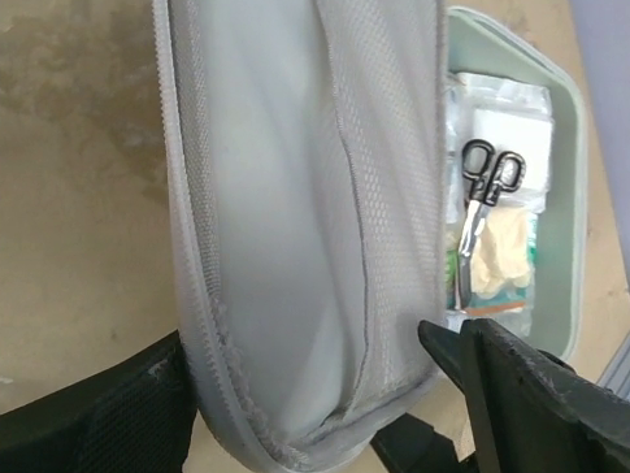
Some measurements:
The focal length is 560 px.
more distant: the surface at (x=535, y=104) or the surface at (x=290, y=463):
The surface at (x=535, y=104).
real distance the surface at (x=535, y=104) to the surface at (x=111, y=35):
13.1 inches.
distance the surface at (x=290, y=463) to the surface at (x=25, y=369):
7.4 inches.
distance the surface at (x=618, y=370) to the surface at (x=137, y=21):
27.9 inches.
